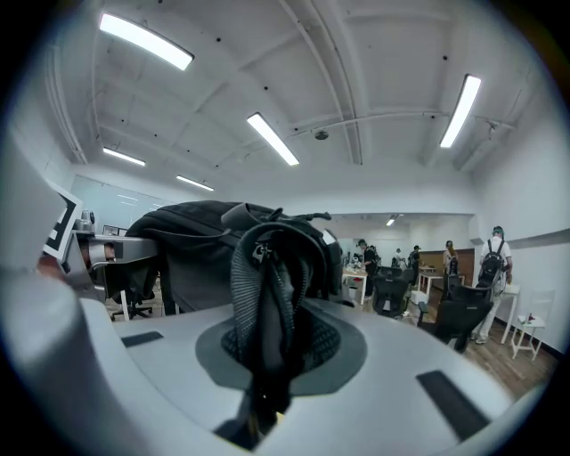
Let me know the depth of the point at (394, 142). 213 cm.
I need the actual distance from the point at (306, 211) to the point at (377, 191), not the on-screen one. 182 cm.
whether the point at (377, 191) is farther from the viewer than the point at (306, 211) No.
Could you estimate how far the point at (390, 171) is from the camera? 261 cm.
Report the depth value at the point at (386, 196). 262 cm.
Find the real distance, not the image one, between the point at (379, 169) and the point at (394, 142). 74 cm.
